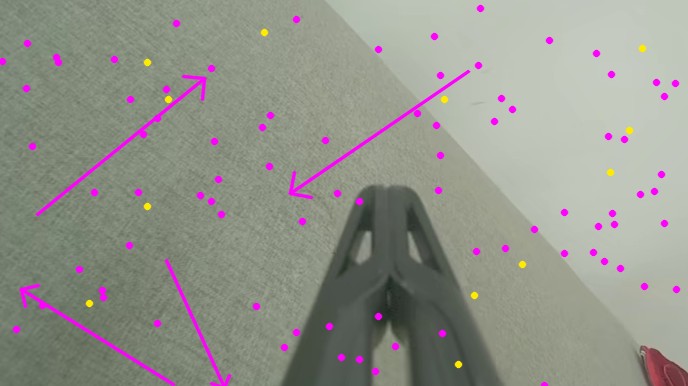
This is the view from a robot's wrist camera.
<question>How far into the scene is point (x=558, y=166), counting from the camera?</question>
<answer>approx. 68.4 centimeters</answer>
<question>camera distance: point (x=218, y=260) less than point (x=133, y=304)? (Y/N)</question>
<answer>N</answer>
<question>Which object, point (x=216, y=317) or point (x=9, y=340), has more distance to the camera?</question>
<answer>point (x=216, y=317)</answer>
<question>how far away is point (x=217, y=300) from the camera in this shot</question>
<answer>approx. 18.4 centimeters</answer>
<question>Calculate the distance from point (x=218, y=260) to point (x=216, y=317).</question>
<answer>approx. 2.1 centimeters</answer>
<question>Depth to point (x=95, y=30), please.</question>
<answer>approx. 19.8 centimeters</answer>
